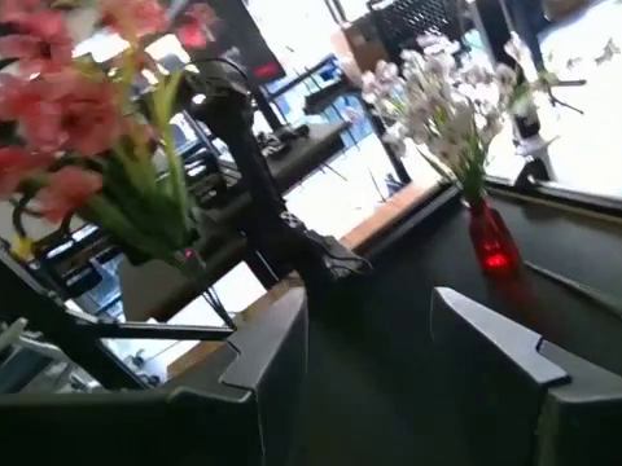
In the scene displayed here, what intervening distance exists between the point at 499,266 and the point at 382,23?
209.5 centimetres

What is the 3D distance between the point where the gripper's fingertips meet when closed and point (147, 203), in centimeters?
30.9

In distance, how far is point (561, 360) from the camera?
0.065 m

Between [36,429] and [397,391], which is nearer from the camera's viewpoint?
[36,429]

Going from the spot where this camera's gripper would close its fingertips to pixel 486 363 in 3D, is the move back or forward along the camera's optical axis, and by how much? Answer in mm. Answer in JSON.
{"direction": "back", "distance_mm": 34}

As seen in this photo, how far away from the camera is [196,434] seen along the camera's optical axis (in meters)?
0.039

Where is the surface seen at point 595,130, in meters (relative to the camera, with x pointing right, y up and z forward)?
(1.636, 0.593, 2.300)

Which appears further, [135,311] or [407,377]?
[135,311]

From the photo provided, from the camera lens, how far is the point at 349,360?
0.626 metres

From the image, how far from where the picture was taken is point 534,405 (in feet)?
0.197

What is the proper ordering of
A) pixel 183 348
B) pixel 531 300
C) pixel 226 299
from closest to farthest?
pixel 531 300 → pixel 183 348 → pixel 226 299

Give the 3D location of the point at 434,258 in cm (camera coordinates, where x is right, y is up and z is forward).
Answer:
(21.4, -4.3, 71.2)

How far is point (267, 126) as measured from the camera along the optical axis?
1496 millimetres

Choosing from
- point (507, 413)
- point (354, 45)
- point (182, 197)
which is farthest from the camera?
point (354, 45)

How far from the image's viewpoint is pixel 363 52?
2.360 m

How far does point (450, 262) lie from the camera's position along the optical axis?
2.244 feet

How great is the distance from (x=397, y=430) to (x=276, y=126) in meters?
1.178

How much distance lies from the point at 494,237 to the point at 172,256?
1.464 ft

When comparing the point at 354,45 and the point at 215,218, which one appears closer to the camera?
the point at 215,218

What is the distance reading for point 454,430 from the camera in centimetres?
44.8

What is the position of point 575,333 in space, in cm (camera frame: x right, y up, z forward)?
(30.3, -11.5, 45.9)

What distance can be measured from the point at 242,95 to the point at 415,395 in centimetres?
50.9

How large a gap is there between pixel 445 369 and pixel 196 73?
1.800 ft

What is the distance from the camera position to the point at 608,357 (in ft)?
1.368

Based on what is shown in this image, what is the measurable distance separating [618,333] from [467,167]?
0.252 m

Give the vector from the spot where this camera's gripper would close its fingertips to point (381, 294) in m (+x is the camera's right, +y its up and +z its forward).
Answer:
(0.104, -0.086, 0.603)

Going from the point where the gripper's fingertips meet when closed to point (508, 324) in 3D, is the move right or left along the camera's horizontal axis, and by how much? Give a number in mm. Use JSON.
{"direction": "right", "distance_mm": 21}
